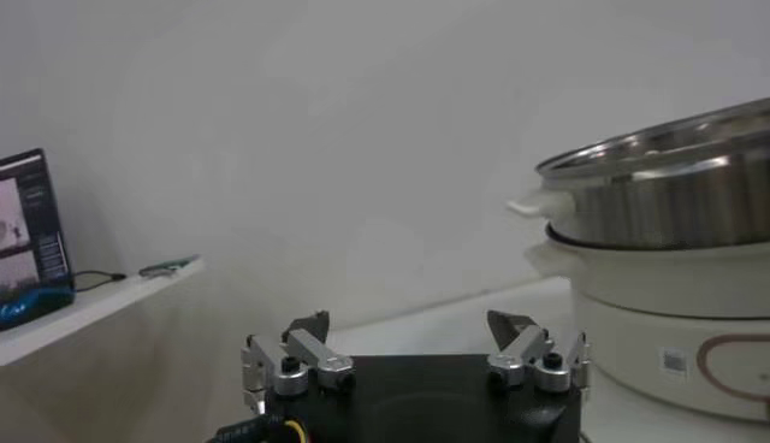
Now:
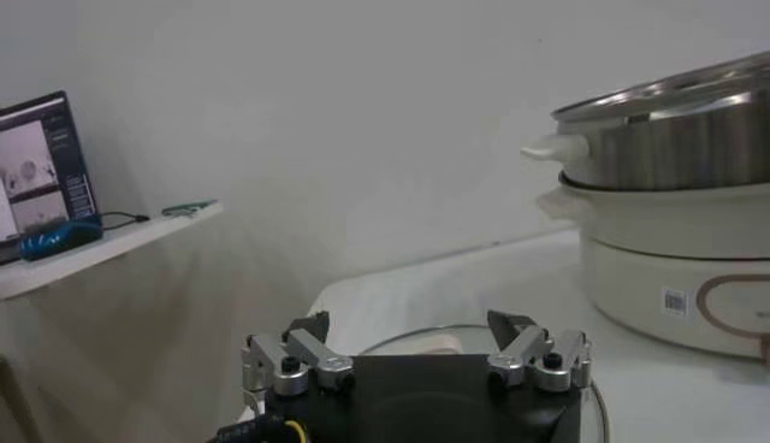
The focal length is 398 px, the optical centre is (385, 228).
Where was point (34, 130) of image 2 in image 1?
[7, 188]
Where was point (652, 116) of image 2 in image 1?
[635, 176]
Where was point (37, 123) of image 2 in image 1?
[12, 181]
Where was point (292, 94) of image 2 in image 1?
[276, 148]
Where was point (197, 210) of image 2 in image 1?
[177, 269]
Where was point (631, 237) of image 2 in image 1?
[623, 294]
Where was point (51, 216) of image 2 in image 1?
[19, 277]
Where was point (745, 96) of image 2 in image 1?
[724, 159]
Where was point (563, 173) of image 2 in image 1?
[550, 227]
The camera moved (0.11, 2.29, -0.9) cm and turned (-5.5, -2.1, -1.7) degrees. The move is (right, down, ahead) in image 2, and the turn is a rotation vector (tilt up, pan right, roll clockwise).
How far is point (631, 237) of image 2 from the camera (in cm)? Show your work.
Same point in image 1: (623, 294)
Lens distortion: small
Without the rotation = (623, 294) rotated by (5.5, 2.1, 1.7) degrees = (639, 264)
Disparity in y = 264 − 237 = 27 px
Pixels from centre = 264 − 228 = 36 px
Depth = (focal length × move down − pixels from centre × move ahead) / disparity = (398 × 2.29 − 36 × (-0.9)) / 27 = (911.42 − (-32.4)) / 27 = 943.82 / 27 = 35.0 cm
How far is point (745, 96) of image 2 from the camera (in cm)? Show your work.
Same point in image 1: (724, 159)
Lens distortion: small
Without the rotation = (724, 159) rotated by (5.5, 2.1, 1.7) degrees = (760, 127)
Disparity in y = 127 − 96 = 31 px
Pixels from centre = 127 − 228 = -101 px
Depth = (focal length × move down − pixels from centre × move ahead) / disparity = (398 × 2.29 − (-101) × (-0.9)) / 31 = (911.42 − 90.9) / 31 = 820.52 / 31 = 26.5 cm
